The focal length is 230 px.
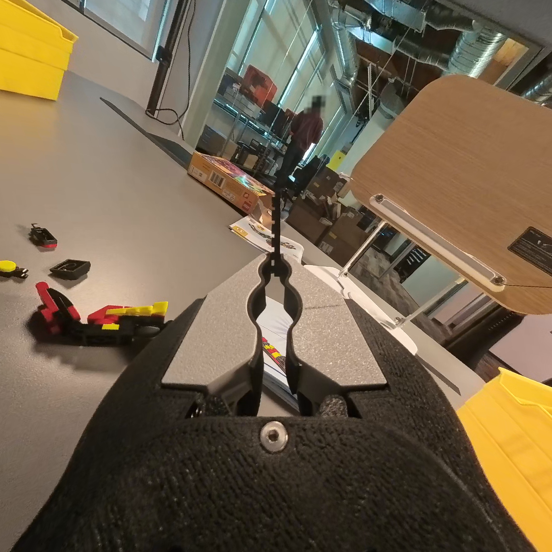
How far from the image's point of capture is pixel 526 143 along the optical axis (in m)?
0.317

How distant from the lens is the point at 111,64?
236.0cm

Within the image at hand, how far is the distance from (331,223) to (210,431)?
301.9cm

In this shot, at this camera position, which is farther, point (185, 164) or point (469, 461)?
point (185, 164)

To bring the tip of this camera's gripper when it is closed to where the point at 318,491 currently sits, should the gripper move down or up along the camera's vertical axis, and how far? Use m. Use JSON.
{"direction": "down", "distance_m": 0.053}

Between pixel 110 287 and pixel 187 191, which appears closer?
pixel 110 287

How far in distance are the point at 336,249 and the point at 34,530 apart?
2.893m

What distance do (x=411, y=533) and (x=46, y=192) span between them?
0.320 meters

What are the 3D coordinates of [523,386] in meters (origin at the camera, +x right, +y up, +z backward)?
(0.259, -0.116, -0.242)

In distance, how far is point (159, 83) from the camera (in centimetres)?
72.2

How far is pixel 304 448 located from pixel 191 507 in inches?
0.88

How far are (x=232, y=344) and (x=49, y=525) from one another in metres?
0.049

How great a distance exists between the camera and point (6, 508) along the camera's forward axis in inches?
3.32

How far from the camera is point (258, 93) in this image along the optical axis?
3.527 meters

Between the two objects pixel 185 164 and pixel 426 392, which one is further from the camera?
pixel 185 164

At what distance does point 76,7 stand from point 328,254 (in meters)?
3.234

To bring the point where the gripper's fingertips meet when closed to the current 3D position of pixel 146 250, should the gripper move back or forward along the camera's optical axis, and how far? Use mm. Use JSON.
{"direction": "forward", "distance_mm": 79}

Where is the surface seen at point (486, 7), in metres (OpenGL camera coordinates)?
(1.652, 2.111, -1.819)

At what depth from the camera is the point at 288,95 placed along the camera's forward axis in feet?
16.337

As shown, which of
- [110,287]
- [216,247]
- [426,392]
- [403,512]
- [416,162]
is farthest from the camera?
[416,162]

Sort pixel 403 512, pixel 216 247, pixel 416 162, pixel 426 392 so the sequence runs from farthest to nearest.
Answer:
pixel 416 162 → pixel 216 247 → pixel 426 392 → pixel 403 512

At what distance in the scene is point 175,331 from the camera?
8.2 cm

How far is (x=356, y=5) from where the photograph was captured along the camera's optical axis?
314.1 cm

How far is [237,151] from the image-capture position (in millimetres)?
3866

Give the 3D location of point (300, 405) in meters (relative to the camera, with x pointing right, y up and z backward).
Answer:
(0.019, -0.103, -0.183)

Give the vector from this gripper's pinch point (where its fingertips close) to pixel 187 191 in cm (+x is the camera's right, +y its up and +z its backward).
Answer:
(-15.5, 13.5, -25.2)

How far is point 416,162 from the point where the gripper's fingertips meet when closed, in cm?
34.7
